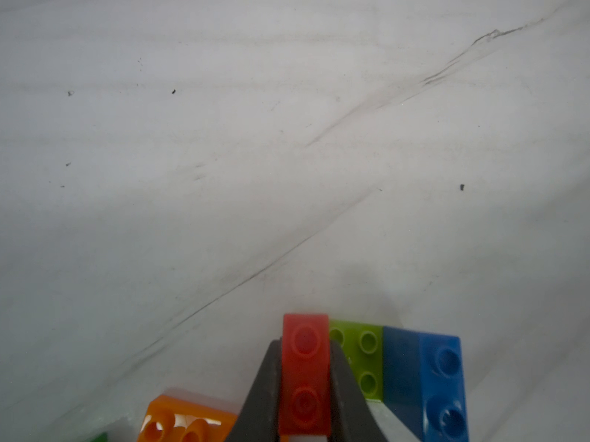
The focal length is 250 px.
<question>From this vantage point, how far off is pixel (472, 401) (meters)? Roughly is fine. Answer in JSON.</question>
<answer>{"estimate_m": 0.12}</answer>
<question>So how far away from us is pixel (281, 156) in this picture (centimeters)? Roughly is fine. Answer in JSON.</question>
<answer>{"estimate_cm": 16}</answer>
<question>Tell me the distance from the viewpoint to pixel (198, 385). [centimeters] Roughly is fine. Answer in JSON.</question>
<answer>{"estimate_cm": 12}</answer>
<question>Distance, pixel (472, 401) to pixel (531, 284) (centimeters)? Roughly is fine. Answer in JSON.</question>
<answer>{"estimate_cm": 7}</answer>
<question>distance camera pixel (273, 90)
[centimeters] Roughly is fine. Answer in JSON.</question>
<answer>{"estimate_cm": 18}</answer>
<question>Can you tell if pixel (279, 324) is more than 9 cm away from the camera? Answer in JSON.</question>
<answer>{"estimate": true}</answer>
